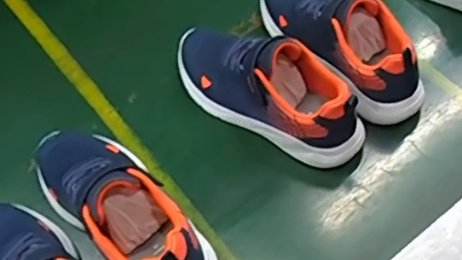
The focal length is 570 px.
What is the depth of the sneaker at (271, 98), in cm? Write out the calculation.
Opposite edges: (179, 39), (365, 137)
Real size across the view: about 24.9 cm
Size in pixels = sqrt((365 - 179)^2 + (137 - 39)^2) = 210 px
Distance = focal length * real size / size in pixels = 570 * 24.9 / 210 = 67.6 cm
